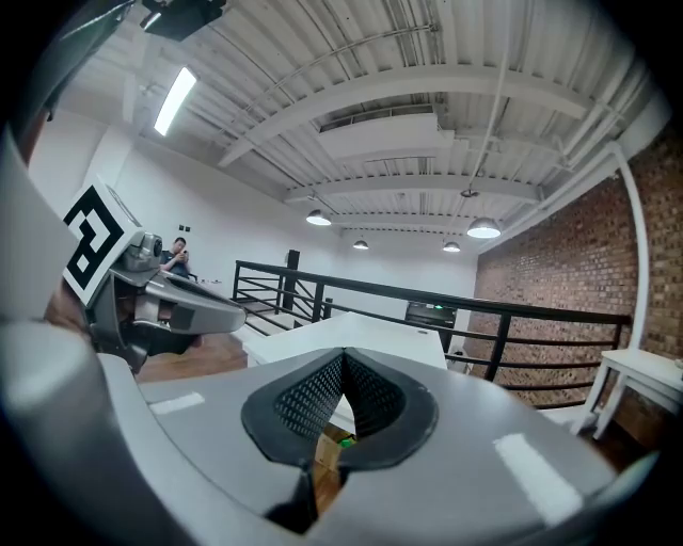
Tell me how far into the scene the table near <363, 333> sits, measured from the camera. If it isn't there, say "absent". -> approx. 0.74 metres
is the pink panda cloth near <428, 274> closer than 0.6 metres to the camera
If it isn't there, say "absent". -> absent
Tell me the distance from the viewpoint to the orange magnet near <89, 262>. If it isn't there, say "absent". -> absent
